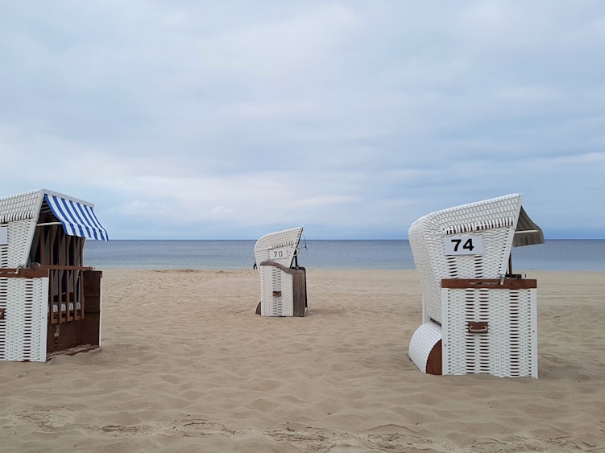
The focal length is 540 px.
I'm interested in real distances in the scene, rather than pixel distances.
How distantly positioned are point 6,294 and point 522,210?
5.39 m

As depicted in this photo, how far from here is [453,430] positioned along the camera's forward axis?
379cm

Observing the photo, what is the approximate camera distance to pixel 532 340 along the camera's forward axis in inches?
203

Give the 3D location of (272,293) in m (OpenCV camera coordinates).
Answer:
(-0.57, 1.26, 10.23)

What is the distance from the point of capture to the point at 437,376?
516 centimetres

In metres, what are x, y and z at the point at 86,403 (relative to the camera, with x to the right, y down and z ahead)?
(-1.70, 1.40, 4.20)

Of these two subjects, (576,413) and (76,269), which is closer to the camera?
(576,413)

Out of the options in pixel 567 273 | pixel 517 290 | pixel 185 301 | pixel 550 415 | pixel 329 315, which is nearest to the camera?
pixel 550 415

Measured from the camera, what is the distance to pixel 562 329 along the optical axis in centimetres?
891

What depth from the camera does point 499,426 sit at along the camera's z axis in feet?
12.7

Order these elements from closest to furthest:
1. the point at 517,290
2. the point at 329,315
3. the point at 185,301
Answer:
the point at 517,290 < the point at 329,315 < the point at 185,301

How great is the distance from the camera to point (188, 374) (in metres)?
5.31

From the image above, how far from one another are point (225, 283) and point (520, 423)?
53.1 feet

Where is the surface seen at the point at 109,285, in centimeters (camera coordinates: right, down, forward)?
(-654, 200, 1815)

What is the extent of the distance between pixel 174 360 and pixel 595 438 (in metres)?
4.06

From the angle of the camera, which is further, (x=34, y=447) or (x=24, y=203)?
(x=24, y=203)

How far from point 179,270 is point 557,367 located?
25361 mm

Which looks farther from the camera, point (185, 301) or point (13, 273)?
point (185, 301)

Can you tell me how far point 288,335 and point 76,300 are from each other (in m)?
3.02

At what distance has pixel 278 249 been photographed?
10404 mm

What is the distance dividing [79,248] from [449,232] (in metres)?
4.57

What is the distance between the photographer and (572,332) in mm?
8545

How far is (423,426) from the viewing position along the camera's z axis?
3845mm
